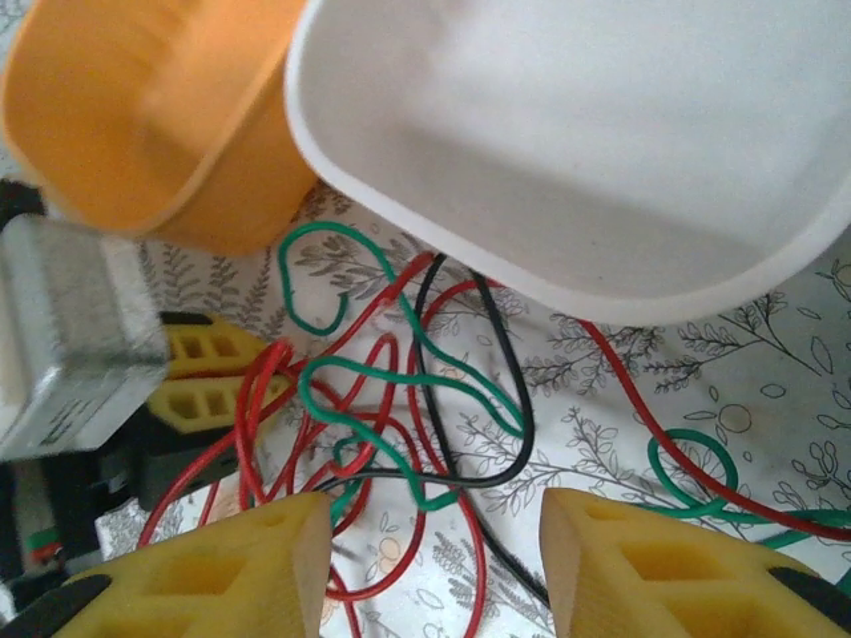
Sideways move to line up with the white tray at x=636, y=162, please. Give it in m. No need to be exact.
That's 0.07m right.

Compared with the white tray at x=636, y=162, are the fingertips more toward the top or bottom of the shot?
The fingertips are nearer the bottom of the shot than the white tray at x=636, y=162.

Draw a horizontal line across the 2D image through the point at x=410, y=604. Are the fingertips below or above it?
In the 2D image, the fingertips are above the point at x=410, y=604.

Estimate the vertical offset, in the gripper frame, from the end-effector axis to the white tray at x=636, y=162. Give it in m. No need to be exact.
You'd move 0.04m up.

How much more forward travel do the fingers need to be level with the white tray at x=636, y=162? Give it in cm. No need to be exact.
12cm more.

